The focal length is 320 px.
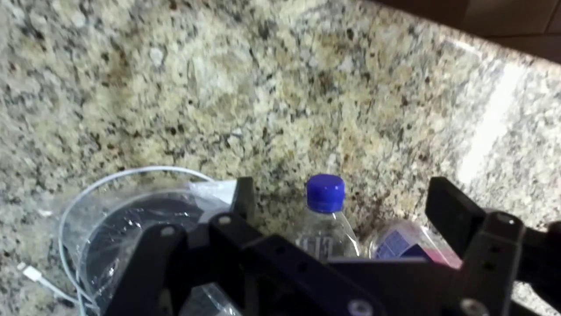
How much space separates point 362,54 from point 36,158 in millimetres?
268

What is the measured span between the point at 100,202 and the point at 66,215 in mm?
29

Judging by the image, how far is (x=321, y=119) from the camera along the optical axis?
272 millimetres

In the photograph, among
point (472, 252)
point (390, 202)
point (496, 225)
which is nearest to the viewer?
point (472, 252)

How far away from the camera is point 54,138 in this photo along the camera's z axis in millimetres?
245

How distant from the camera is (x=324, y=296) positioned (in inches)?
2.89

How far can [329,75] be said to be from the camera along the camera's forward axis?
26.0cm

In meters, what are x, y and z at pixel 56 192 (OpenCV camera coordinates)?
(-0.182, 0.027, 0.260)

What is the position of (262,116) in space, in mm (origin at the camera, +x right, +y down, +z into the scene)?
(-16, -34, 264)

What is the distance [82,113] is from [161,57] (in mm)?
74

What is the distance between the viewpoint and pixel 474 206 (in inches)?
5.09

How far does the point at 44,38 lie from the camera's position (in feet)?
0.73

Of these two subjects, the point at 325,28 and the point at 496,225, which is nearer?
the point at 496,225

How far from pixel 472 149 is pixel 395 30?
0.14 meters

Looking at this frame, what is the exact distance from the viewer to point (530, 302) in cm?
38.7

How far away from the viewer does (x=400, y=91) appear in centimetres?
27.4

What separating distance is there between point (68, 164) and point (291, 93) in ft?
0.61

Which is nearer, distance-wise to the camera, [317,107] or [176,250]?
[176,250]

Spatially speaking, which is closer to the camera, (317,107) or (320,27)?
(320,27)

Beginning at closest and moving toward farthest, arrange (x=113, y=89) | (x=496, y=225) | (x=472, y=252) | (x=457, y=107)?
1. (x=472, y=252)
2. (x=496, y=225)
3. (x=113, y=89)
4. (x=457, y=107)

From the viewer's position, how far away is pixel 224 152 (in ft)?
0.88

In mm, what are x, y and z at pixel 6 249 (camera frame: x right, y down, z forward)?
(-230, 76, 269)

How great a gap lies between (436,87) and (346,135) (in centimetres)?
8.8
